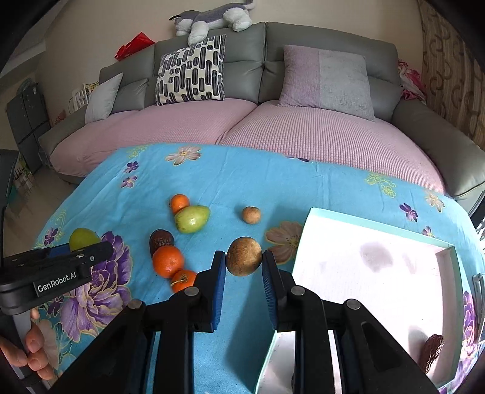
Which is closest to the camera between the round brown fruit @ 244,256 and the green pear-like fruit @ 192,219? The round brown fruit is nearer the lens.
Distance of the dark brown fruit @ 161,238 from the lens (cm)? The camera is 21.6 cm from the dark brown fruit @ 161,238.
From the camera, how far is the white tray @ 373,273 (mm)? Around 180 mm.
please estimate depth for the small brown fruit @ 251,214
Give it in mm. Approximately 247 mm.
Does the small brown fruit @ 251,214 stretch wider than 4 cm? Nope.
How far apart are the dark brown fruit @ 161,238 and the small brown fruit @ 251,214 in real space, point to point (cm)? ~12.2 cm
